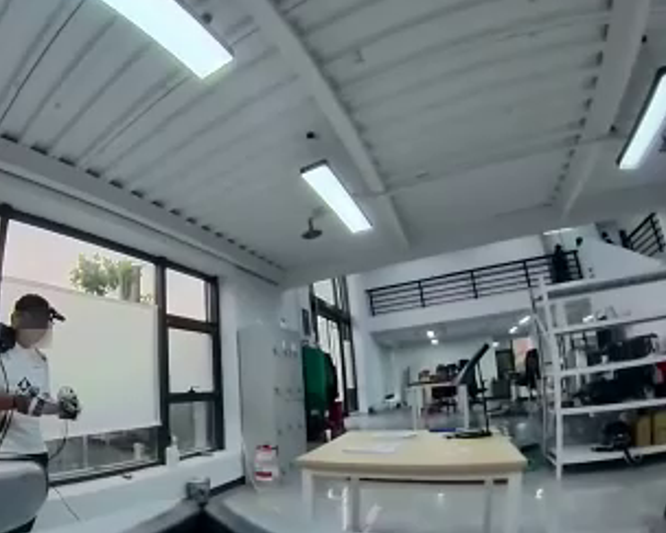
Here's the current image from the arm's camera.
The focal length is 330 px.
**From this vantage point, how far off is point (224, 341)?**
About 3.68 m

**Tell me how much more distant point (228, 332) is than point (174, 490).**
About 1.49 m

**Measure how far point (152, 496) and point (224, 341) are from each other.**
About 1.97 m

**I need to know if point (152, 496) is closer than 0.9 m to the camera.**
No

